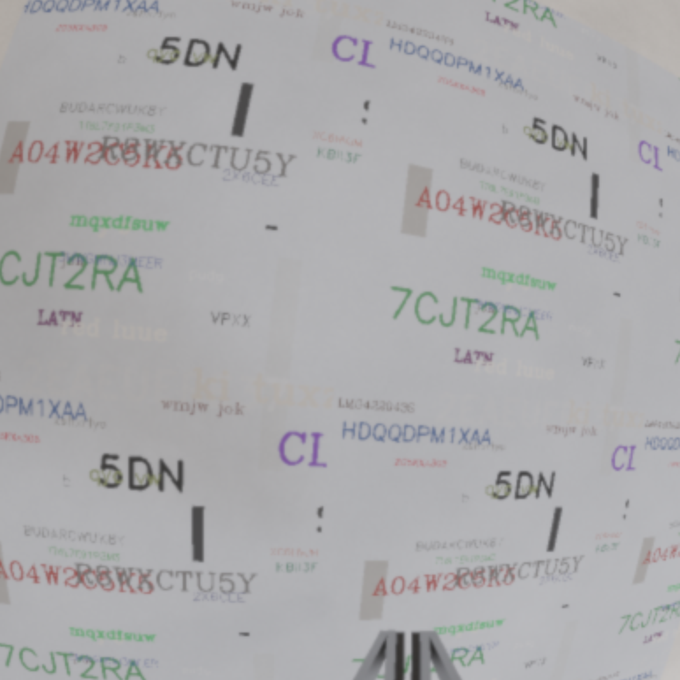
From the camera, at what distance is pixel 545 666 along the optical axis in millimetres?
115

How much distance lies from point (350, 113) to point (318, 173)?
15 mm

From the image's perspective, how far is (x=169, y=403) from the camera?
94 mm

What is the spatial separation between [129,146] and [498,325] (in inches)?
3.37

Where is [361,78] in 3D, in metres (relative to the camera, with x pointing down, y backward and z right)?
(-0.056, -0.100, 0.003)

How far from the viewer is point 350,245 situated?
10.1 cm

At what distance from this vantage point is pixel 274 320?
0.098 meters

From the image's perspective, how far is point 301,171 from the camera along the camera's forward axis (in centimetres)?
9.8

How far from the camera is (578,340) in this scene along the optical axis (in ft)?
0.372

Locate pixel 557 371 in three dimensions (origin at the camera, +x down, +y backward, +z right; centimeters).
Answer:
(0.7, -11.2, 5.1)

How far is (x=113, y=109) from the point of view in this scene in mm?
90

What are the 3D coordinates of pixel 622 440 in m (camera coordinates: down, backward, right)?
(0.025, -0.118, 0.074)

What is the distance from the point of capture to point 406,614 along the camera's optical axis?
10.5 cm

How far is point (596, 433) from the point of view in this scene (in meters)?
0.115
